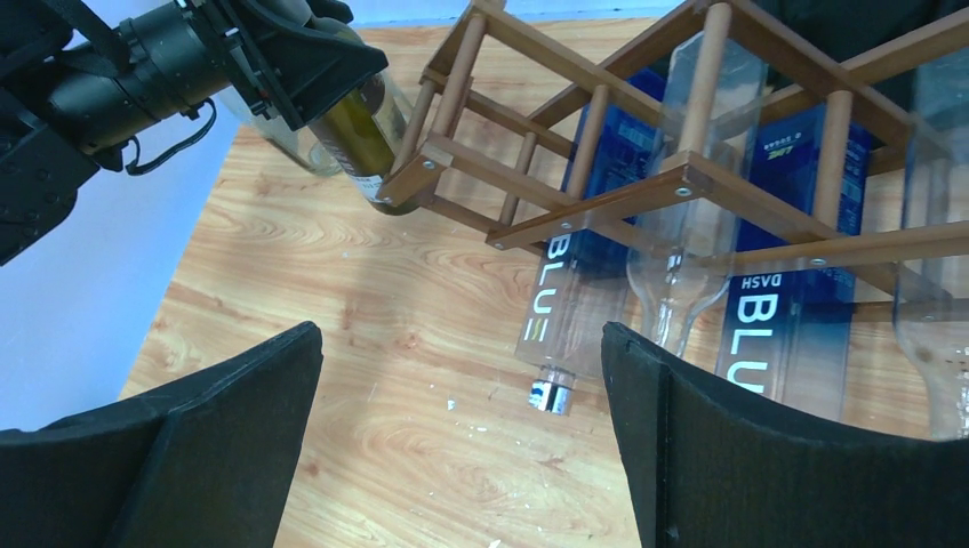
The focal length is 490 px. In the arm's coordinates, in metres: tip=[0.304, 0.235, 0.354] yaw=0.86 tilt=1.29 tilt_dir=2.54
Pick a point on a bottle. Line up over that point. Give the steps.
Bottle: at (358, 130)
Going straight down, the gripper lands at: (606, 432)
Gap right in the picture ≈ -0.146 m
Gap up in the picture ≈ 0.216 m
Picture right, in the arm's axes = (cos(yaw), sin(yaw)) = (cos(0.86), sin(0.86)) = (0.652, 0.758)
Picture up, in the arm's axes = (-sin(yaw), cos(yaw)) = (-0.758, 0.652)
Move = gap right × picture right + gap up × picture up = -0.146 × (0.652, 0.758) + 0.216 × (-0.758, 0.652) = (-0.259, 0.030) m
Goal = tip + move = (0.304, 0.235) + (-0.259, 0.030) = (0.045, 0.265) m
Distance to move = √((-0.259)² + 0.030²) = 0.261 m
Lined up before the move (within 0.02 m)? 0.261 ≥ 0.02, so no
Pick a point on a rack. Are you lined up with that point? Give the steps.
Rack: at (835, 82)
Going straight down, the gripper lands at: (606, 432)
Gap right in the picture ≈ 0.180 m
Gap up in the picture ≈ 0.185 m
Picture right, in the arm's axes = (cos(yaw), sin(yaw)) = (cos(0.86), sin(0.86)) = (0.652, 0.758)
Picture up, in the arm's axes = (-sin(yaw), cos(yaw)) = (-0.758, 0.652)
Move = gap right × picture right + gap up × picture up = 0.180 × (0.652, 0.758) + 0.185 × (-0.758, 0.652) = (-0.023, 0.257) m
Goal = tip + move = (0.304, 0.235) + (-0.023, 0.257) = (0.281, 0.492) m
Distance to move = √((-0.023)² + 0.257²) = 0.258 m
Lined up (within 0.02 m)? 0.258 ≥ 0.02, so no
